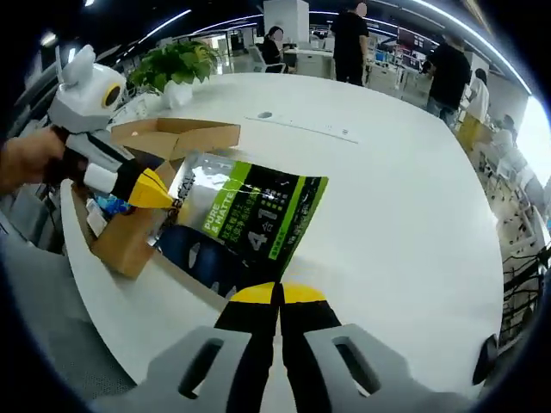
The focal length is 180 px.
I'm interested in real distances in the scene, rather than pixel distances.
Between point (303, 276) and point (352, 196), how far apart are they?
0.14 meters

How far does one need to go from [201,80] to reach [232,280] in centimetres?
77.3

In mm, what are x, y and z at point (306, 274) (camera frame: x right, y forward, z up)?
(34, 191, -80)

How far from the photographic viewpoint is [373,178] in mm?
283

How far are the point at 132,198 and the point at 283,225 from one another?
0.14 m

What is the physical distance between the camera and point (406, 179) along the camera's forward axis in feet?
0.92

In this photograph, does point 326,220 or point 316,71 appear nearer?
point 326,220

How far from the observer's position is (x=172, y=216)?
163 mm

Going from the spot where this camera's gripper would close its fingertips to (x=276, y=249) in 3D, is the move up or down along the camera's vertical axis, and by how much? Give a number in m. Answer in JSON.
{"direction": "up", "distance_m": 0.021}

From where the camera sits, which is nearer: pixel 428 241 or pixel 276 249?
pixel 276 249

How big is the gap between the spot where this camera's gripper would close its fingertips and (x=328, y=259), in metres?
0.09

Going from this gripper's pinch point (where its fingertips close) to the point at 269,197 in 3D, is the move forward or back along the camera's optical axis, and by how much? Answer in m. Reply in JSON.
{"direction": "forward", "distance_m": 0.024}

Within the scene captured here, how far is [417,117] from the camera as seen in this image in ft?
1.65

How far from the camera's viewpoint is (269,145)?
349 mm

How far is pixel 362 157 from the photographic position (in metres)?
0.32

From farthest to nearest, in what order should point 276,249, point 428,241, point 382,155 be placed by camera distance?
point 382,155
point 428,241
point 276,249

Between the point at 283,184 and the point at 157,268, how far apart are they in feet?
0.66

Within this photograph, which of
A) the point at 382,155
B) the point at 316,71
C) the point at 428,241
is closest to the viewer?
the point at 428,241

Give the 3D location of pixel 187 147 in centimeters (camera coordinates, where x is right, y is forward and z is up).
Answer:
(-11.5, 20.8, 7.3)

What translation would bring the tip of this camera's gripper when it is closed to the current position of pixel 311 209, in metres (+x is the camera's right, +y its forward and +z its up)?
(0.015, 0.006, 0.051)

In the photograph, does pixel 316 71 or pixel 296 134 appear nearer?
pixel 296 134

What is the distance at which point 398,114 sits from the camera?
0.49 meters

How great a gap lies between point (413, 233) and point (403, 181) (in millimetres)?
115

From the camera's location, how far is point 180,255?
149 millimetres

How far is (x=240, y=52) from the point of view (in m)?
3.70

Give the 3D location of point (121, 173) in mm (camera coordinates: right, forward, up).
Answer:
(-135, 115, 27)

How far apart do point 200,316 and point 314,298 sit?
15.2cm
